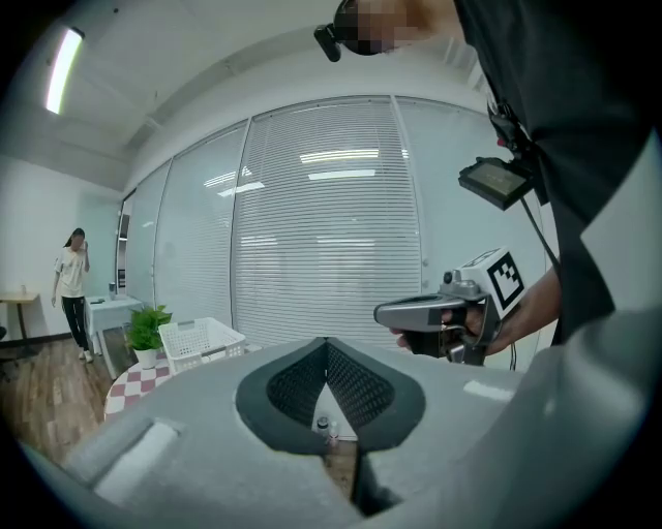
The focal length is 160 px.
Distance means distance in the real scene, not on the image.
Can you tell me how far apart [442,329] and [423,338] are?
4.4cm

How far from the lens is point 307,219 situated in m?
0.853

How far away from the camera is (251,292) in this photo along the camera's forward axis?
883mm

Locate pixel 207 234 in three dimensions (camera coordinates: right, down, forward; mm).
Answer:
(-871, -203, 959)

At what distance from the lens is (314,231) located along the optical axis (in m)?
0.843

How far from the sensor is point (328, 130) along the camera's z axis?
0.867m

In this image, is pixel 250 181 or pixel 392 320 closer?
pixel 392 320

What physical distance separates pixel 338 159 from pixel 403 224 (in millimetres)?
543

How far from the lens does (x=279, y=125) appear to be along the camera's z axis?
0.930 meters

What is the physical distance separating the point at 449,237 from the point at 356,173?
63.7 cm

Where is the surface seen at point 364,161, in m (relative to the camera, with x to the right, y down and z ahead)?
(0.213, -0.593, 0.821)

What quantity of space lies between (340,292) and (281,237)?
17.87 inches

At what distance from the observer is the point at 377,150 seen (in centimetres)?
81.3

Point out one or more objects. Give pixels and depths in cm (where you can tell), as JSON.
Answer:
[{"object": "basket", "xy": [202, 340], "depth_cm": 58.6}, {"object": "standing person", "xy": [71, 290]}]

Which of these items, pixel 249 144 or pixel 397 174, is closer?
pixel 397 174

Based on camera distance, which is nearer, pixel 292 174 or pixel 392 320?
pixel 392 320

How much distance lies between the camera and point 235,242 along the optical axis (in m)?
0.913

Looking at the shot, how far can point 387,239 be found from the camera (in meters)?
0.784
